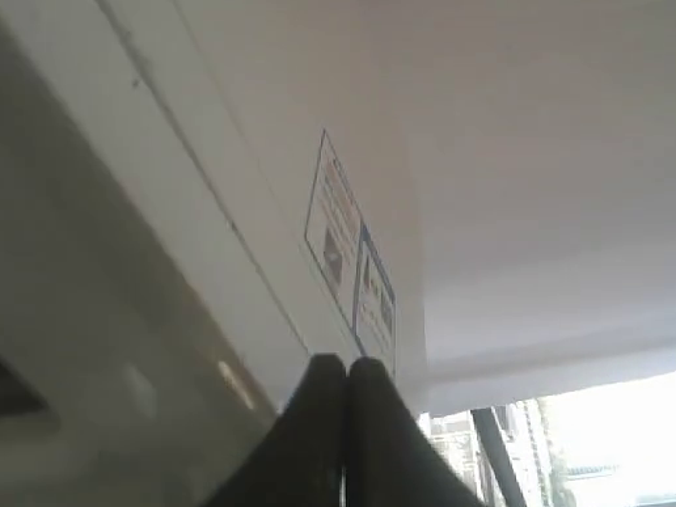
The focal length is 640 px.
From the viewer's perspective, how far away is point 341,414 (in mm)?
97

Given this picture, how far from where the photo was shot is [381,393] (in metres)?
0.101

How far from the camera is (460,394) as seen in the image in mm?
786

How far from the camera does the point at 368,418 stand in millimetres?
93

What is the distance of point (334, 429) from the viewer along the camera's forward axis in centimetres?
9.2

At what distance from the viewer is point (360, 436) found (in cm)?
9.2

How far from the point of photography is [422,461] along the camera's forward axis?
83 millimetres

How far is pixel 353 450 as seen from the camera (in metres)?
0.096
